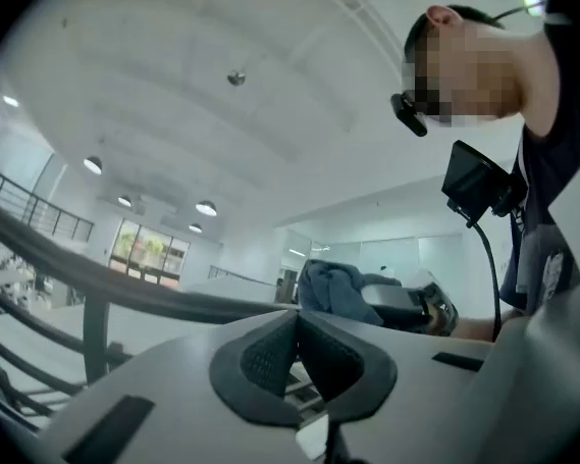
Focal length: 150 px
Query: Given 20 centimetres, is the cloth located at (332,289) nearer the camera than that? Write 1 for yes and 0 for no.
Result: 1
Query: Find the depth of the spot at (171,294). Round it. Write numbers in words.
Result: Thirty centimetres.
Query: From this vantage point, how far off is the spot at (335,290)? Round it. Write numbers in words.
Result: Thirteen centimetres.
